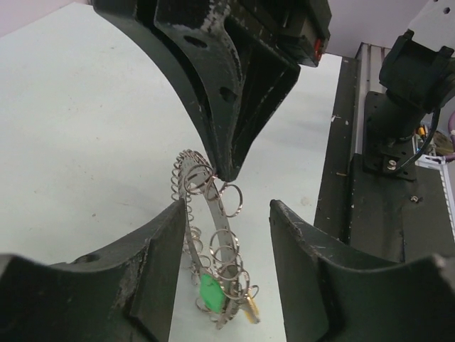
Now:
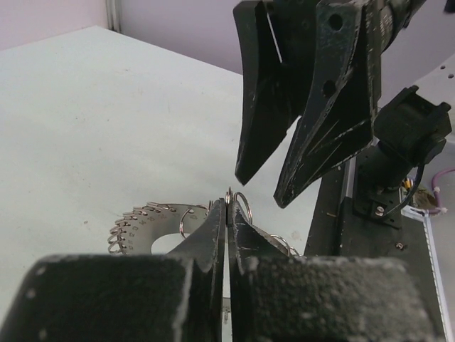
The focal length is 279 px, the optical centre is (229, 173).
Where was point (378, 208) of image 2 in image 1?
[390, 162]
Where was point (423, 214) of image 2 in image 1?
[439, 161]
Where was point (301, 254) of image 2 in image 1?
[311, 220]
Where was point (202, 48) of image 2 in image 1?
hidden
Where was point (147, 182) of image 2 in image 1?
[149, 165]
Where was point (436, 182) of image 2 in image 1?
[452, 125]
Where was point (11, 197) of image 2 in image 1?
[19, 200]
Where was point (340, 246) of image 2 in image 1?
[352, 206]
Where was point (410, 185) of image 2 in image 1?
[424, 132]
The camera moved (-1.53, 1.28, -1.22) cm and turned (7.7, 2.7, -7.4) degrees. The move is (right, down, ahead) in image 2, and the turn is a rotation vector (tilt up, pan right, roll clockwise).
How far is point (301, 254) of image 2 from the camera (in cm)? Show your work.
In image 1: (311, 220)
Lens distortion: small
Without the rotation = (311, 220) rotated by (-7.7, -2.7, 7.4) degrees = (290, 268)
Shift in y = 268 - 254 = 14 px
Pixels from centre = 268 - 173 = 95 px
Depth = (focal length * move down - pixels from centre * move ahead) / shift = (279 * 1.28 - 95 * (-1.22)) / 14 = (357.12 - (-115.9)) / 14 = 473.02 / 14 = 33.8 cm
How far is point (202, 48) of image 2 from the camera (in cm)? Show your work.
In image 1: hidden, so can't triangulate
Depth ≈ 78.0 cm
